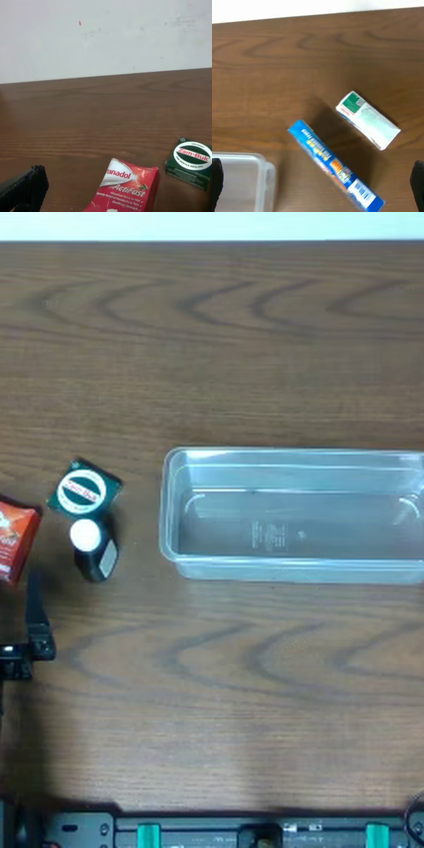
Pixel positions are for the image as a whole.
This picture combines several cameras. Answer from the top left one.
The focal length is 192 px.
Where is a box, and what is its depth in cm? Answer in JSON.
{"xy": [193, 160], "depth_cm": 26.9}
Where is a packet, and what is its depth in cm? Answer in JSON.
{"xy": [128, 188], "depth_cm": 23.2}
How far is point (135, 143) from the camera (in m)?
0.35
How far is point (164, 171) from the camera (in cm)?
29.0
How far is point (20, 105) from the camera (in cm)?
52.8
